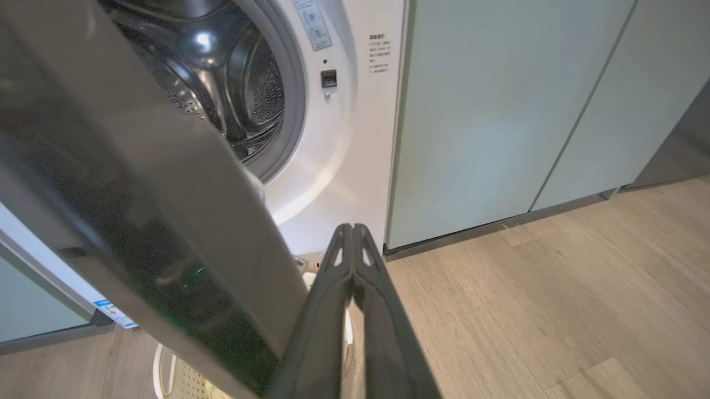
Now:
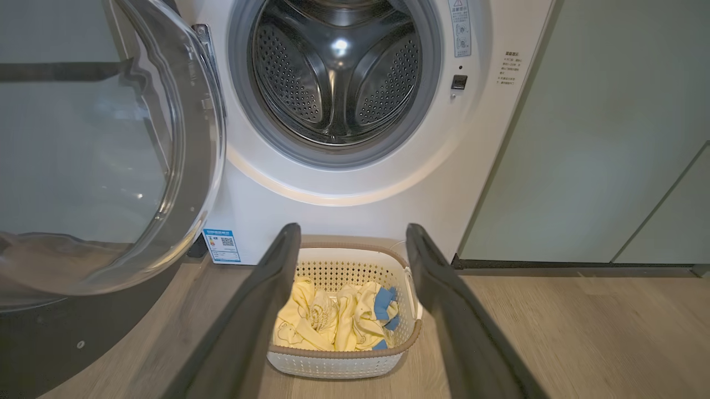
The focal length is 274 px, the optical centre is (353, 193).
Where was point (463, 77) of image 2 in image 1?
[332, 72]
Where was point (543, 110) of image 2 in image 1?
[429, 90]
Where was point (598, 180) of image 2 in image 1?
[500, 145]
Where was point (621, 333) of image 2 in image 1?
[548, 276]
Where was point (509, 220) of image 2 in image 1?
[426, 203]
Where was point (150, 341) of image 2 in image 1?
out of view
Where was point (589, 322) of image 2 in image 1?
[519, 274]
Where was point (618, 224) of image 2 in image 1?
[527, 178]
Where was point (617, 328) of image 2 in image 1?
[544, 272]
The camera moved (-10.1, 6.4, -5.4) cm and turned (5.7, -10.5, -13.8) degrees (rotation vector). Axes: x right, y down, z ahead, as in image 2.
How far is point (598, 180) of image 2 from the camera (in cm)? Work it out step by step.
Match in image 1: (500, 145)
Lens distortion: too large to triangulate
Depth by eye ≈ 52.4 cm
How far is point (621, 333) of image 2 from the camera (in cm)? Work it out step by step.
Match in image 1: (548, 276)
Lens distortion: too large to triangulate
Depth by eye ≈ 60.2 cm
